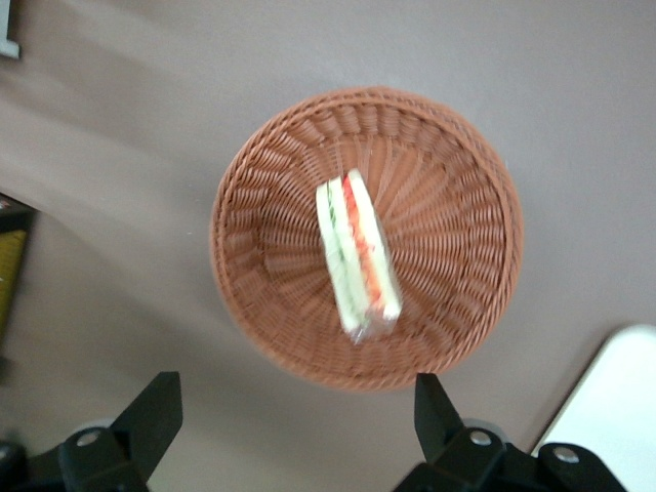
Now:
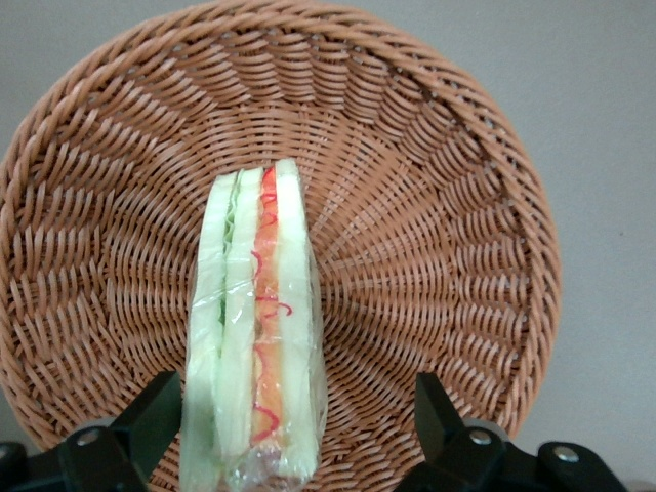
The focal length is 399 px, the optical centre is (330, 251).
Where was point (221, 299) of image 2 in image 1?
[339, 250]
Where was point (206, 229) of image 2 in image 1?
[320, 217]
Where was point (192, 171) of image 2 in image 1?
[300, 186]
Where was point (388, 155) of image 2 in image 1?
[410, 152]
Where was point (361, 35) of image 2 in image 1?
[381, 99]
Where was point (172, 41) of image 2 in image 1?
[285, 126]
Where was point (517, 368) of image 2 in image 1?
[505, 259]
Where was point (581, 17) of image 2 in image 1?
[515, 37]
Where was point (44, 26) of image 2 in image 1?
[204, 124]
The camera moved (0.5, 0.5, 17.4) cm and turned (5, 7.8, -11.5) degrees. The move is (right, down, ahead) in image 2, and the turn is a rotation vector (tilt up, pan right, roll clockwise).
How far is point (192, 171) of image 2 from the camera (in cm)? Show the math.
Match in image 1: (300, 186)
Lens distortion: small
Without the rotation = (300, 186) rotated by (-5, -7.8, 11.5) degrees = (256, 210)
Parallax in x = 256 - 192 = 64 px
Pixels from centre = 256 - 330 = -74 px
Depth = (focal length · move right - pixels from centre · move ahead) / parallax = (399 · 0.5 - (-74) · 17.4) / 64 = (199.5 - (-1287.6)) / 64 = 1487.1 / 64 = 23.2 cm
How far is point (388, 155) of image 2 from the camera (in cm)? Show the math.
Match in image 1: (410, 152)
Lens distortion: small
Without the rotation = (410, 152) rotated by (-5, -7.8, 11.5) degrees = (368, 202)
Parallax in y = 202 - 155 = 47 px
Pixels from centre = 202 - 251 = -49 px
Depth = (focal length · move down - pixels from centre · move ahead) / parallax = (399 · 0.5 - (-49) · 17.4) / 47 = (199.5 - (-852.6)) / 47 = 1052.1 / 47 = 22.4 cm
